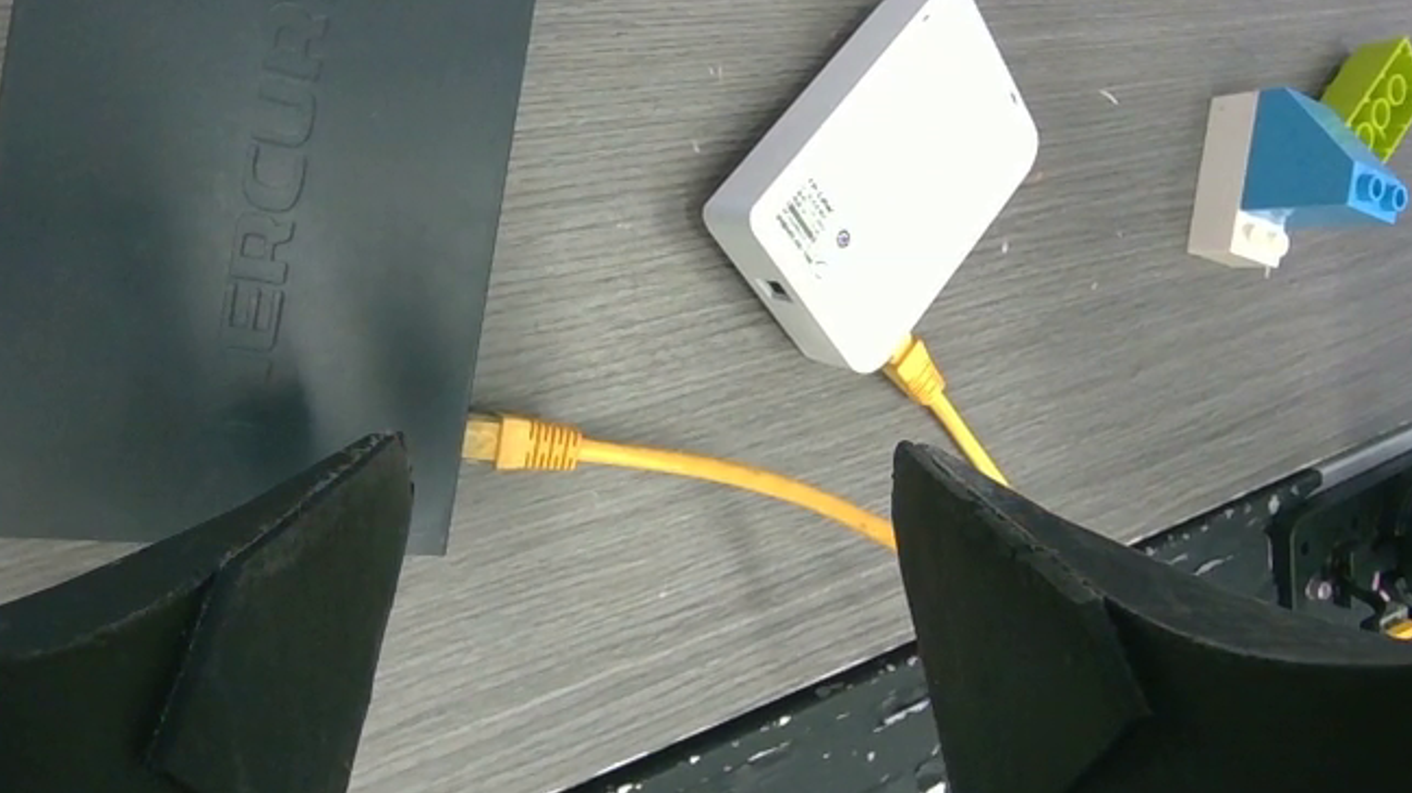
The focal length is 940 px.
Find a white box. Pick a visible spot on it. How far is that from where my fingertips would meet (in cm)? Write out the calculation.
Where the fingertips would meet: at (648, 455), depth ≈ 14.9 cm
White box: at (874, 173), depth ≈ 26.5 cm
Ahead = object depth - fingertip depth = 26.5 - 14.9 = 11.6 cm
Right of the fingertips ≈ 6.2 cm
Down from the fingertips ≈ -6.5 cm
Straight-line distance = √(ahead² + right² + down²) = √(11.6² + 6.2² + (-6.5)²) = 14.7 cm
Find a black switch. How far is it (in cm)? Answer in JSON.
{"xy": [242, 184], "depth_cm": 19.3}
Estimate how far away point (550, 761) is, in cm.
26.3
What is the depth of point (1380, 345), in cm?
45.0
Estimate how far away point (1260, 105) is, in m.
0.36
